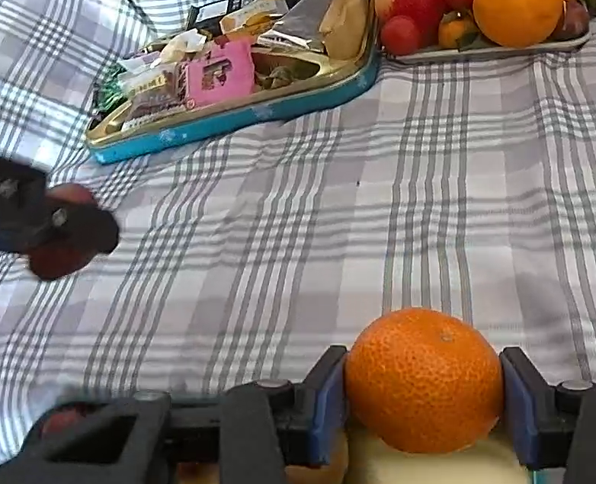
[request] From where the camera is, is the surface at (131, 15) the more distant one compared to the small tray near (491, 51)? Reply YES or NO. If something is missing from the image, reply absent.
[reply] YES
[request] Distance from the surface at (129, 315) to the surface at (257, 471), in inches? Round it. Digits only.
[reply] 13
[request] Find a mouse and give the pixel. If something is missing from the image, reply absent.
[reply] absent
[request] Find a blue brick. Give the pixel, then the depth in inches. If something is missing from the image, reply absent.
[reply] absent
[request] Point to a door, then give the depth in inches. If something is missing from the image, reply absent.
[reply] absent
